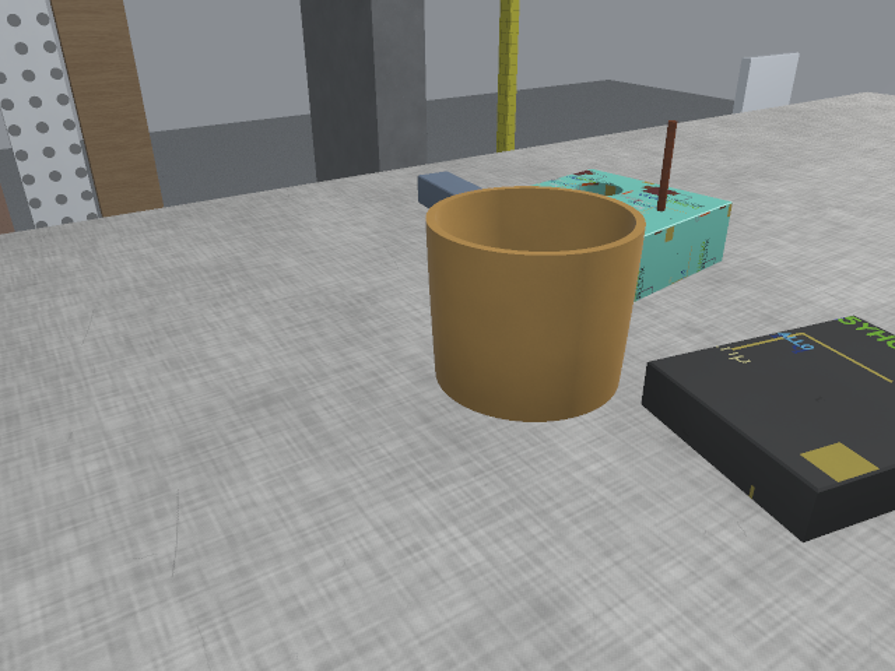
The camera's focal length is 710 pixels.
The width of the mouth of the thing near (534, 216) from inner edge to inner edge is 81 mm.
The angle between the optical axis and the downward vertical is 62 deg.
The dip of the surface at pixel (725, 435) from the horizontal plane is 90 deg.
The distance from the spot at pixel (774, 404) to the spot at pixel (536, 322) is 90 mm.
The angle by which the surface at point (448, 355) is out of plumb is 3 deg.
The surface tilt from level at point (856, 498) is 90 deg.
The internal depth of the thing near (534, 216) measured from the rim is 67 mm.
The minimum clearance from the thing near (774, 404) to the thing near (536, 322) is 12 mm.
